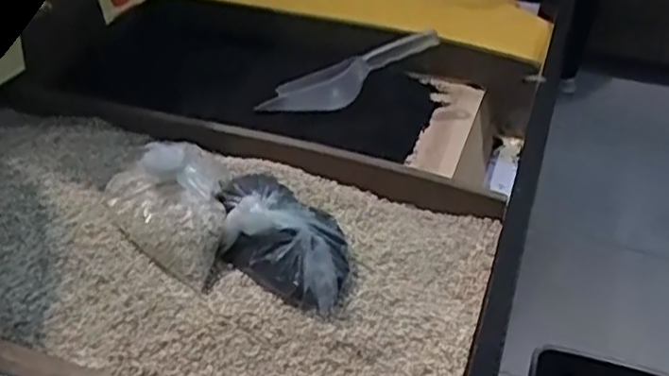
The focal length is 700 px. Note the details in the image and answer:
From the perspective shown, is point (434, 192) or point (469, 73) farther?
point (469, 73)

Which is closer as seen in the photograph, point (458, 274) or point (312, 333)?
point (312, 333)

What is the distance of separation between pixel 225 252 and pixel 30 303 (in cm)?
20.4

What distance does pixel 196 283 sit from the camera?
0.678 m

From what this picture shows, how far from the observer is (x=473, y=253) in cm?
83.6

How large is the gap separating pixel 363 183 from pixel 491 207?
167 millimetres

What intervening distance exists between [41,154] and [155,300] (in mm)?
273

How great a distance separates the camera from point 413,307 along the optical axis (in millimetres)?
743

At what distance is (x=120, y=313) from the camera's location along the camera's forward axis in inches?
26.64

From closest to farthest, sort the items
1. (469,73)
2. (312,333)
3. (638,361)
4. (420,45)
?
(312,333)
(420,45)
(469,73)
(638,361)

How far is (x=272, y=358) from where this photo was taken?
659 mm

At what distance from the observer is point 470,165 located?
1045 mm

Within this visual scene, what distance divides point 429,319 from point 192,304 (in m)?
0.246

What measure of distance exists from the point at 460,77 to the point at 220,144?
44.4cm

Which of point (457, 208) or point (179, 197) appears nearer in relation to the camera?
point (179, 197)

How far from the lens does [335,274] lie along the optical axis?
68.4 cm

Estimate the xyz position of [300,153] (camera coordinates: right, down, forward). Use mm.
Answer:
(-44, -45, 917)

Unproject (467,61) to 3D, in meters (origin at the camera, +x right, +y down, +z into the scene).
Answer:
(0.211, -0.201, 1.108)

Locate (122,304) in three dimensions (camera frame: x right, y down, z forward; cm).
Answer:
(-20.7, 11.4, 67.9)

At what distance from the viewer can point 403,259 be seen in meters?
0.803

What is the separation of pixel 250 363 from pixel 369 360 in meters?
0.115

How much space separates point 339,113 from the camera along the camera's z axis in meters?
1.071

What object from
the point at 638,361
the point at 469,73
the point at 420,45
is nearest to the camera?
the point at 420,45
